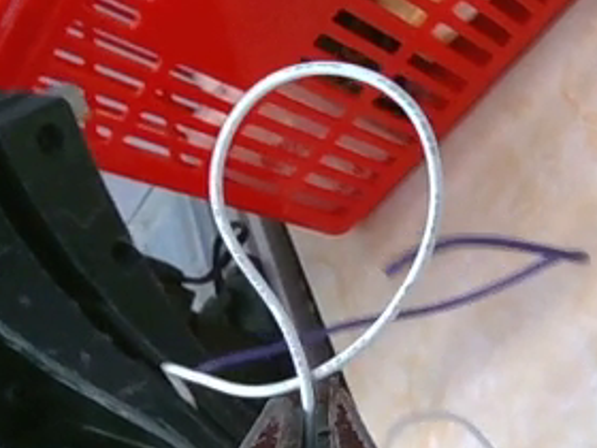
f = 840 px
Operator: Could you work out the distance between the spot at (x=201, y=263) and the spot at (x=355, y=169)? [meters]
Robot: approximately 0.217 m
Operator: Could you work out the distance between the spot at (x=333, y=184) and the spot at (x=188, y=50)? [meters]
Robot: approximately 0.132 m
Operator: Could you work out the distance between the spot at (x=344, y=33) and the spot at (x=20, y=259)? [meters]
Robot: approximately 0.246 m
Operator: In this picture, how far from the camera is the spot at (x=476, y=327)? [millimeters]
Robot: approximately 406 mm
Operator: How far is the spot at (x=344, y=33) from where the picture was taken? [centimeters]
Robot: approximately 40.0 cm
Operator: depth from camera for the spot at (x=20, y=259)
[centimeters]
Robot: approximately 19.0 cm
